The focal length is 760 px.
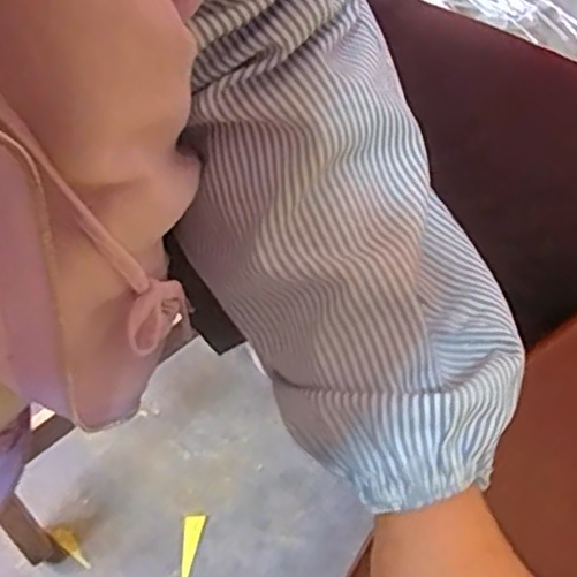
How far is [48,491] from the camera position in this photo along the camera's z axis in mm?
888

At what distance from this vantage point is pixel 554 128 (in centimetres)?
41.3

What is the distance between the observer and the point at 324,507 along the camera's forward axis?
0.874 m

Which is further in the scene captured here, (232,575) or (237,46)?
(232,575)

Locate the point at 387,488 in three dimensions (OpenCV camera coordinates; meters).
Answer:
(0.039, 0.076, 0.301)

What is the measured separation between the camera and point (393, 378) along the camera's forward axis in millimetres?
299

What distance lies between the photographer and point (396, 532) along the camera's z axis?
0.303m

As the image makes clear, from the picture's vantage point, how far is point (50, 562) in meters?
0.855

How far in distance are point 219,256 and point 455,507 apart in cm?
14.2

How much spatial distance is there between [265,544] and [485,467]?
0.583 m

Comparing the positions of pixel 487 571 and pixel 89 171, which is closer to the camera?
pixel 89 171

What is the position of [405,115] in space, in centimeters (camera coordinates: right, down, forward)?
(5.3, -7.7, 33.1)

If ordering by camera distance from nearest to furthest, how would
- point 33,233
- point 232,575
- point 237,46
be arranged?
point 33,233
point 237,46
point 232,575

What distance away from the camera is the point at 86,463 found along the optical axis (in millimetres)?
899

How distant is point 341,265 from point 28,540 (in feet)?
2.179

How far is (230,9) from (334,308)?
0.123 meters

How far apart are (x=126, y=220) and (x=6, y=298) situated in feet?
0.136

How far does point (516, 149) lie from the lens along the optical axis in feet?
1.341

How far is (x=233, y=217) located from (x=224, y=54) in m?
0.067

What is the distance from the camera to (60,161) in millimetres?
222

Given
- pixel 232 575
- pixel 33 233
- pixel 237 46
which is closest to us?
pixel 33 233

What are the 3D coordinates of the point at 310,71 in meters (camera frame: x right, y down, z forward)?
(0.009, -0.086, 0.293)
